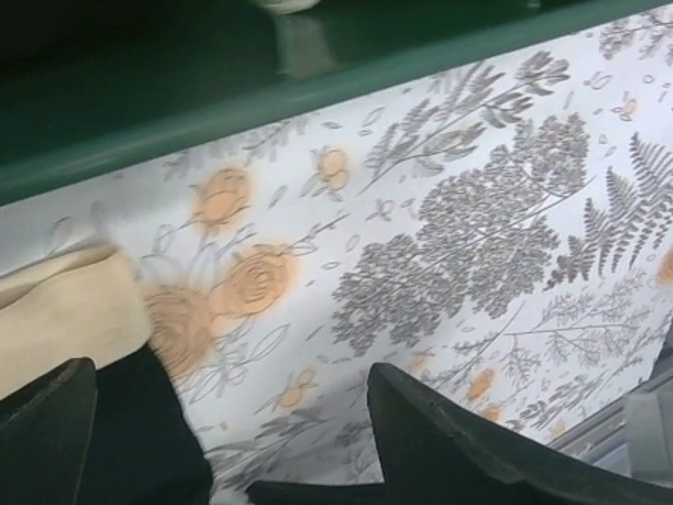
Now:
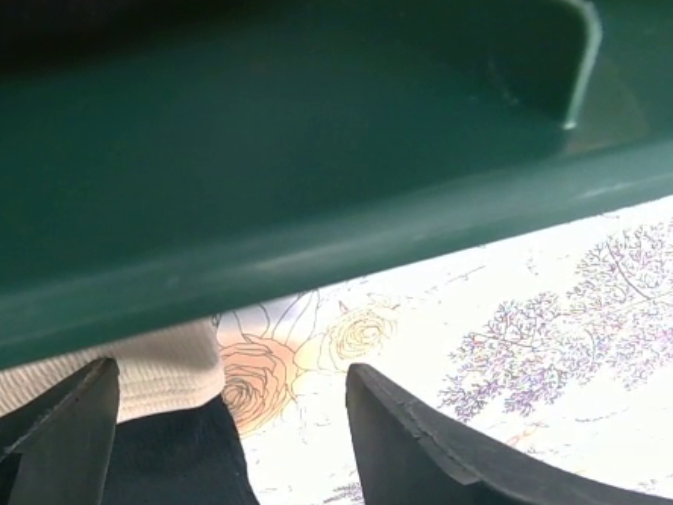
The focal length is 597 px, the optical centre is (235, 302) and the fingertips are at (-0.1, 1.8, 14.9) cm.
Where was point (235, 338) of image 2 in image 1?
[156, 289]
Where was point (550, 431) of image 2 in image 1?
[437, 359]
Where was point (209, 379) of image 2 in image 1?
[139, 329]
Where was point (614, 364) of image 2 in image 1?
[474, 295]
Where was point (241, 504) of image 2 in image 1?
[184, 444]
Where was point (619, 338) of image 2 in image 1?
[472, 272]
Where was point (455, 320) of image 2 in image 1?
[331, 264]
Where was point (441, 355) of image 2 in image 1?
[327, 295]
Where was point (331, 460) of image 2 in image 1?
[253, 397]
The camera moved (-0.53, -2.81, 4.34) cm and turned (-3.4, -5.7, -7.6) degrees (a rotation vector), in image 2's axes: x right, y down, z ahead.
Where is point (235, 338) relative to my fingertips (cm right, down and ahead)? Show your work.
In image 1: (156, 289)
Lens distortion: small
With the camera's turn undone = (156, 289) rotated by (3.4, 5.7, 7.6) degrees = (220, 247)
Parallax in y = 247 - 338 = -91 px
Pixels from centre = 247 - 302 = -55 px
Depth = (focal length * move down - pixels from centre * move ahead) / parallax = (597 * (-2.81) - (-55) * 4.34) / (-91) = (-1677.57 - (-238.7)) / (-91) = -1438.87 / (-91) = 15.8 cm
Right of the camera = (x - centre x) * depth / focal length = (235 - 235) * 15.8 / 597 = 0.0 cm
Down from the camera = (y - centre y) * depth / focal length = (338 - 302) * 15.8 / 597 = 1.0 cm
From the fingertips = (right, down, depth) - fingertips = (0.0, 1.0, 15.8) - (-0.1, 1.8, 14.9) = (0.1, -0.8, 0.9) cm
Between the fingers? maybe
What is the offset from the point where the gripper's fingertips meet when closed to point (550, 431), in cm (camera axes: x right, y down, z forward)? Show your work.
In image 1: (437, 359)
Lens distortion: small
With the camera's turn undone = (437, 359) rotated by (3.4, 5.7, 7.6) degrees = (497, 356)
Parallax in y = 356 - 431 = -75 px
Pixels from centre = 356 - 302 = 54 px
Depth = (focal length * move down - pixels from centre * move ahead) / parallax = (597 * (-2.81) - 54 * 4.34) / (-75) = (-1677.57 - 234.36) / (-75) = -1911.93 / (-75) = 25.5 cm
Right of the camera ~ 13.7 cm
Down from the camera ~ 5.6 cm
From the fingertips = (right, down, depth) - fingertips = (13.7, 5.6, 25.5) - (-0.1, 1.8, 14.9) = (13.8, 3.8, 10.6) cm
Between the fingers? no
